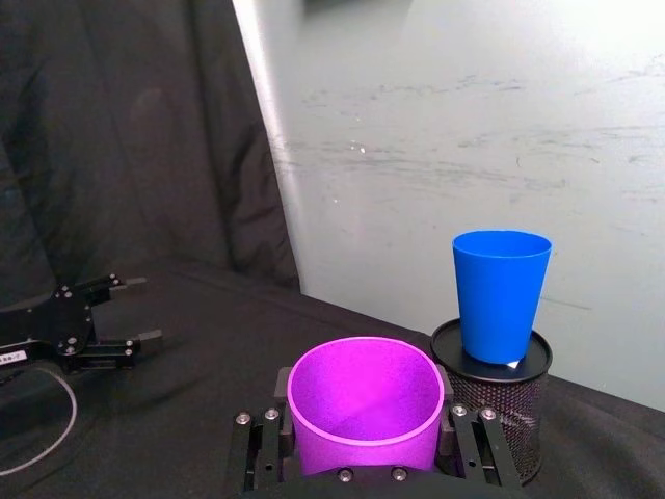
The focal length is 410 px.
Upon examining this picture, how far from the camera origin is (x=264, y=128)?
94.0 cm

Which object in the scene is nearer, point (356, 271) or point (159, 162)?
point (159, 162)

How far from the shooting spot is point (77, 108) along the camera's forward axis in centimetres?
73.9

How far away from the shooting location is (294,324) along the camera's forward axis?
0.55m

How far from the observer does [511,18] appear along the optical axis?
57.2 centimetres

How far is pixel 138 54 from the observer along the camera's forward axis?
2.515 feet

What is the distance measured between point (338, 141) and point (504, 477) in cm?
80.1

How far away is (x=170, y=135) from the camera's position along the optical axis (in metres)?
0.82

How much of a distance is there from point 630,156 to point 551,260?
181 mm

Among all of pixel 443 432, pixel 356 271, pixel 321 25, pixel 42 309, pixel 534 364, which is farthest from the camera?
pixel 356 271

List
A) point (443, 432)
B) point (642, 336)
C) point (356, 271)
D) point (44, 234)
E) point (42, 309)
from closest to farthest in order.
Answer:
1. point (443, 432)
2. point (42, 309)
3. point (642, 336)
4. point (44, 234)
5. point (356, 271)

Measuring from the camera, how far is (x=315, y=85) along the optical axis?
85.6cm

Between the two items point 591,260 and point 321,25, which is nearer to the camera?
point 591,260

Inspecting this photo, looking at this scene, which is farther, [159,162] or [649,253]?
[159,162]

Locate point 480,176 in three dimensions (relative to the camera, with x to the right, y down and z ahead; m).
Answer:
(0.246, -0.122, 0.673)

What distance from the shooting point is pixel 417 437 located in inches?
4.70

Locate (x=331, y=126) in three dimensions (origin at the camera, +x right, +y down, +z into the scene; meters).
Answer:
(0.001, -0.260, 0.859)

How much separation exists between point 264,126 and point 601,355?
79.0cm

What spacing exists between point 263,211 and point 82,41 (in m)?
0.47

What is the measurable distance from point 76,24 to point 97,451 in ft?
2.35

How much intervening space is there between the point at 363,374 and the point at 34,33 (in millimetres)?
839

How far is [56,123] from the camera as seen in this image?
28.51 inches

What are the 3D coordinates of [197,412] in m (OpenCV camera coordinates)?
(-0.131, 0.159, 0.400)
